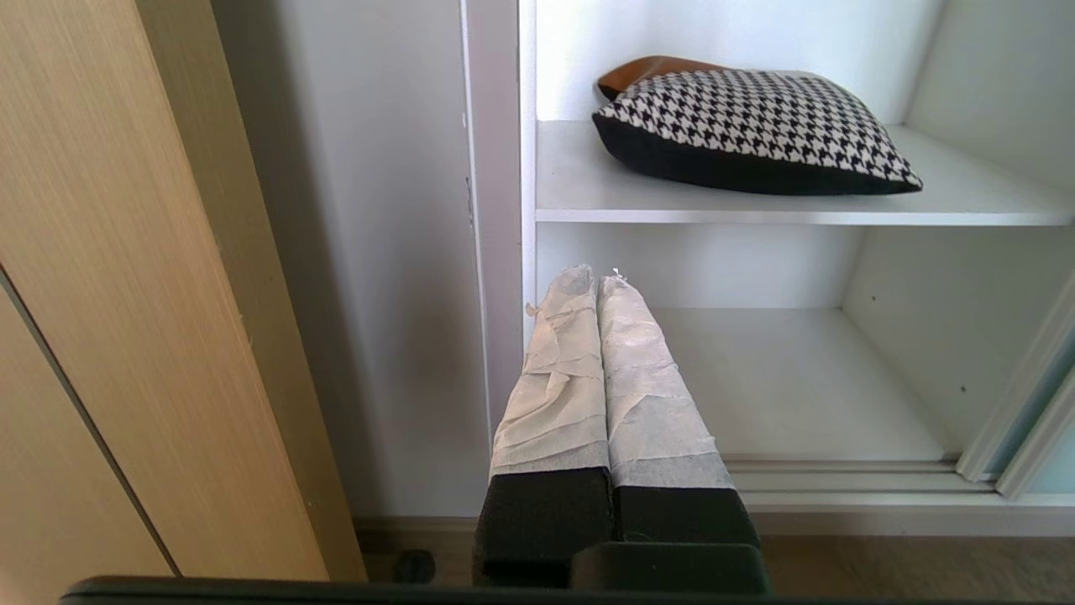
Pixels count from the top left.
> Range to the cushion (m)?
0.707 m
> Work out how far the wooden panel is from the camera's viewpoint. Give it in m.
0.300 m
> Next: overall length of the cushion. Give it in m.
0.389 m
